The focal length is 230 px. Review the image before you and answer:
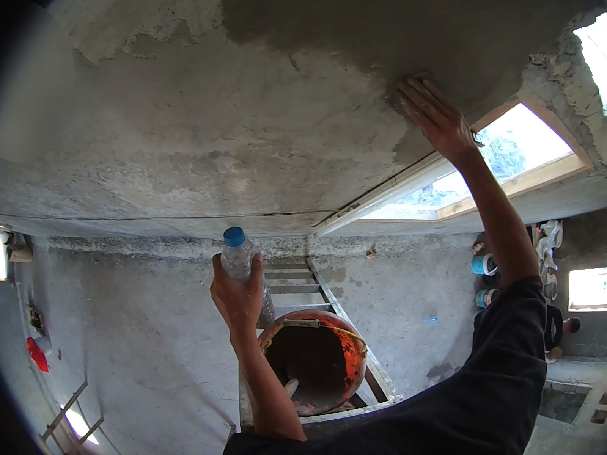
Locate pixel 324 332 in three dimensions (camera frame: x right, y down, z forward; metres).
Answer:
(0.064, 0.352, 0.726)

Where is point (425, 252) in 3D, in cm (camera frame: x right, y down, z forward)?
(140.7, 29.1, 244.6)

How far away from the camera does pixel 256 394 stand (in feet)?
0.948

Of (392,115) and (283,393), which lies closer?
(283,393)

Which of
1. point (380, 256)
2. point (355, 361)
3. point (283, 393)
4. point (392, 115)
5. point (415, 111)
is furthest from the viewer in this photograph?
point (380, 256)

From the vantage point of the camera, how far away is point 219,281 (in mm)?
337

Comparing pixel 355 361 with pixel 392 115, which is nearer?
pixel 392 115

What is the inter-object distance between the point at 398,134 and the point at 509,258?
0.325 meters

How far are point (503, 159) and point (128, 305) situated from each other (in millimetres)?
4492

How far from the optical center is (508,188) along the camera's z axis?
2.593ft

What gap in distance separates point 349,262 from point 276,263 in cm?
71.8

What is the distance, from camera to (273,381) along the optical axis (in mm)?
306

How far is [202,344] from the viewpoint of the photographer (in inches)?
73.07

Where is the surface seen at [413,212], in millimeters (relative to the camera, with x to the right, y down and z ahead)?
(698, -96, 1377)

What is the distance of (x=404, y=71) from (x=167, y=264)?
232.1 cm

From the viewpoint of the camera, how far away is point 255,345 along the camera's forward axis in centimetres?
31.4

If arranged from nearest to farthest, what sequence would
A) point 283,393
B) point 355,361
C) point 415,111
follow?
point 415,111, point 283,393, point 355,361

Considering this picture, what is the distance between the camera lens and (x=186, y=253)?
6.582 feet

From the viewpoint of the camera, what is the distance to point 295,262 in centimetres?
223.4

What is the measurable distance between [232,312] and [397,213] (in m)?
1.249

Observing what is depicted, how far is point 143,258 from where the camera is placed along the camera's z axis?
6.197 ft

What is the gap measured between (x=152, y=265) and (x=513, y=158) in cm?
444.9
